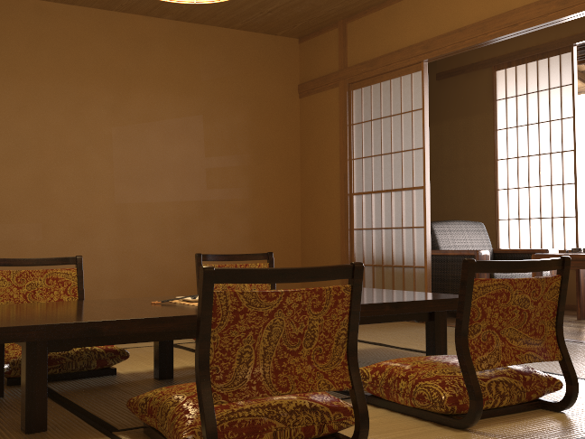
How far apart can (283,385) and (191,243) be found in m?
4.78

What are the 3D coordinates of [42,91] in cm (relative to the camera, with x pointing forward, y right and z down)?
(630, -193, -99)

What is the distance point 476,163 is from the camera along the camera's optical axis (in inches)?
307

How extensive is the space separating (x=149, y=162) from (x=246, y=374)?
476 cm

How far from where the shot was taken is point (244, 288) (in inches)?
186

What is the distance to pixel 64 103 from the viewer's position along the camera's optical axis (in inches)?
251

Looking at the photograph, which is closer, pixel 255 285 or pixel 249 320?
pixel 249 320

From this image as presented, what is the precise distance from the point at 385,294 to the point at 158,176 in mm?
3506

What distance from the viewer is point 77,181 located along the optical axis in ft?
21.0

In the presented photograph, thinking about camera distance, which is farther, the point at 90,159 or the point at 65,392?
the point at 90,159

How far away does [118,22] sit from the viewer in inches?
260

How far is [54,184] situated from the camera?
20.8 feet

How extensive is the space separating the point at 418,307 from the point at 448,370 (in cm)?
58

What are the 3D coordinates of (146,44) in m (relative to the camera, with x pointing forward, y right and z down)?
(6.73, -1.21, -1.46)

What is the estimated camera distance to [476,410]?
248cm

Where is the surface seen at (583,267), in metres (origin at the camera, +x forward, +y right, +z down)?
(5.29, 1.96, 0.33)

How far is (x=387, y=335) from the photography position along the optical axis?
5.10 m

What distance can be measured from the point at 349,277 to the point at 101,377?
73.1 inches

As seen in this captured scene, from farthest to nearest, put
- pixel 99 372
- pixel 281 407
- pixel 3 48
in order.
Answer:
pixel 3 48, pixel 99 372, pixel 281 407

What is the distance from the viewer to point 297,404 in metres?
2.34

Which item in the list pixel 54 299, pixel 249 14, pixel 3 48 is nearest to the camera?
pixel 54 299

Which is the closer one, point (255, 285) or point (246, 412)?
point (246, 412)

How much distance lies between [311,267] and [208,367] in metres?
0.38
